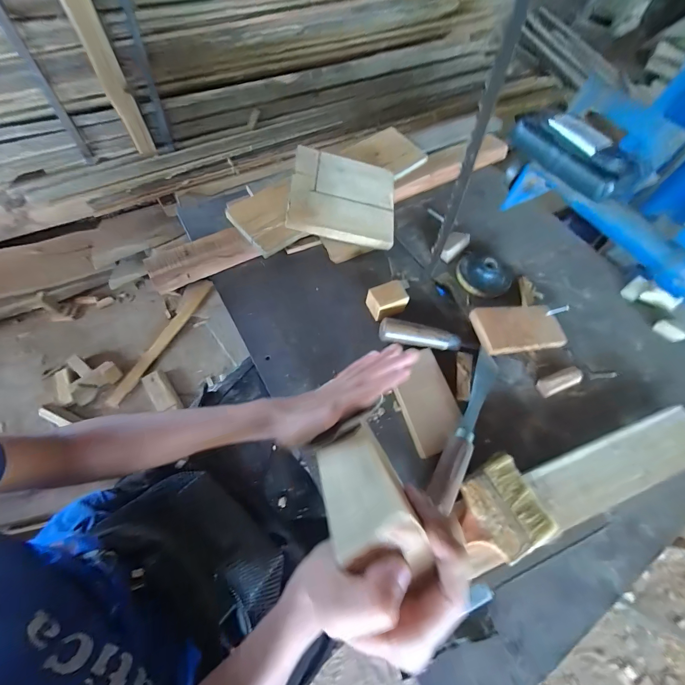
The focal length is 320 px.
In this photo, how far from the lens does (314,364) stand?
0.454m

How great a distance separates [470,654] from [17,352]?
65.14 inches

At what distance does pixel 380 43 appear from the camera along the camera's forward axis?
50.41 inches

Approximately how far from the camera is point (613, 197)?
10.71 inches

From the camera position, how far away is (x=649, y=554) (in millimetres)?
375

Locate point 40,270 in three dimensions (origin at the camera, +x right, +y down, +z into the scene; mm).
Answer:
(-1226, -291, 1291)

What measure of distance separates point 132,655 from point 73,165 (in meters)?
1.566

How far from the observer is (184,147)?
1.275 metres

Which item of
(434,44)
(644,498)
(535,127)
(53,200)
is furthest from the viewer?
(434,44)

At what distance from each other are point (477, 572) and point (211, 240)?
1.868ft

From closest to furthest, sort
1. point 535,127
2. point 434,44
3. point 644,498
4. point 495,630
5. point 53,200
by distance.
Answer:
point 535,127
point 495,630
point 644,498
point 53,200
point 434,44

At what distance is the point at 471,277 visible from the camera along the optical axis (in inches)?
20.82

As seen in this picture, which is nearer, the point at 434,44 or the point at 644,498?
the point at 644,498

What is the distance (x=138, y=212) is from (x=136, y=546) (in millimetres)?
1720

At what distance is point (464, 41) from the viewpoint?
1362 millimetres

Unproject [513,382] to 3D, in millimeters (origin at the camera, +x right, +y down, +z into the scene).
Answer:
(247, 58, 460)

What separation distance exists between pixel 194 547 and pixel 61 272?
1.501 m

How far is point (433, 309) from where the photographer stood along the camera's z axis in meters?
0.509

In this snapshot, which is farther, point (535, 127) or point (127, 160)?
point (127, 160)

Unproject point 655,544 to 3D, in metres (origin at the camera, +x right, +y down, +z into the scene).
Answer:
(0.376, 0.243, 0.381)

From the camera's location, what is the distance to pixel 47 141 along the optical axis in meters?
1.149

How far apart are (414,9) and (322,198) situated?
130.8cm

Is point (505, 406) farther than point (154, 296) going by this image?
No
